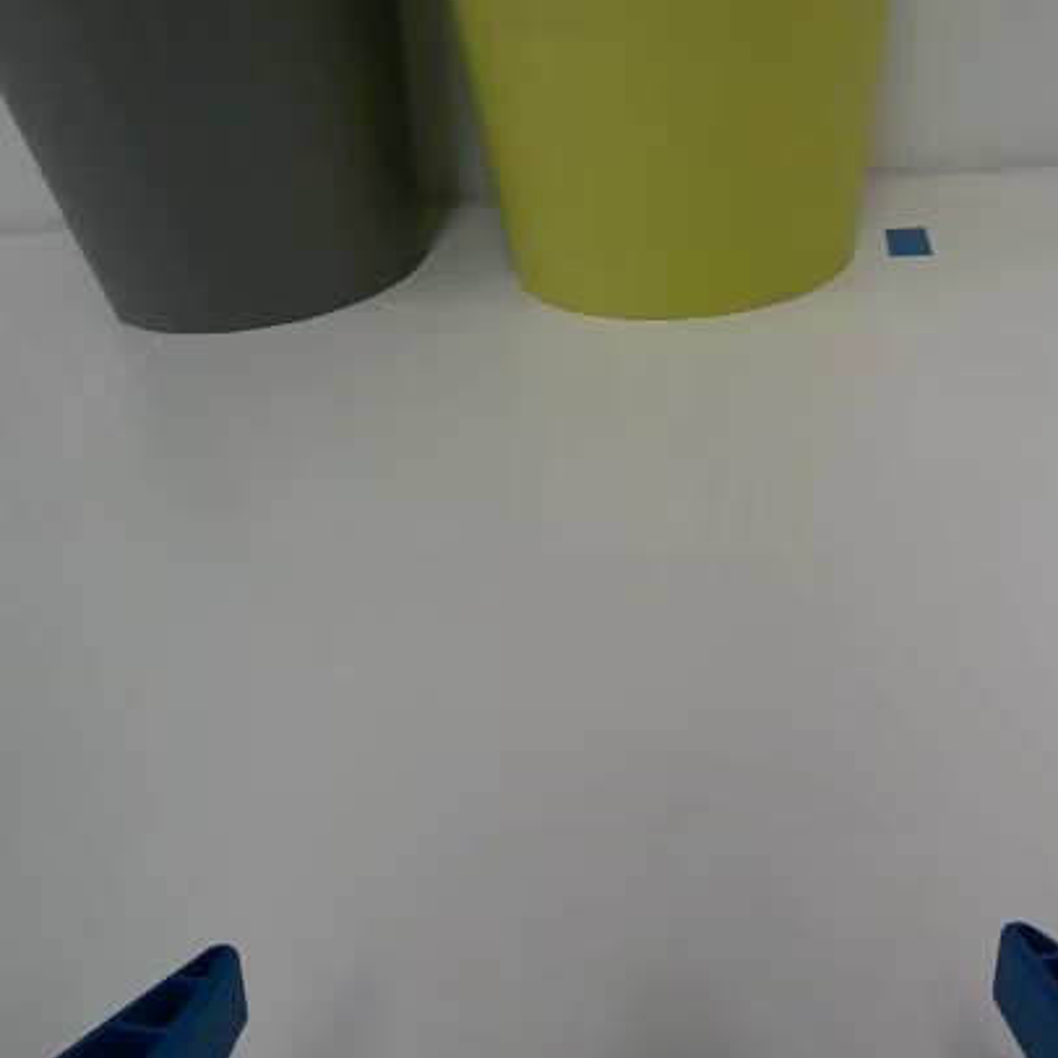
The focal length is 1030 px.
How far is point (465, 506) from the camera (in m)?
0.325
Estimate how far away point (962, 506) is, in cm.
30.2
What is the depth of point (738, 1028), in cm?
18.1
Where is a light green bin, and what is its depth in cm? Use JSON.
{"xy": [678, 66], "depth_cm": 35.6}
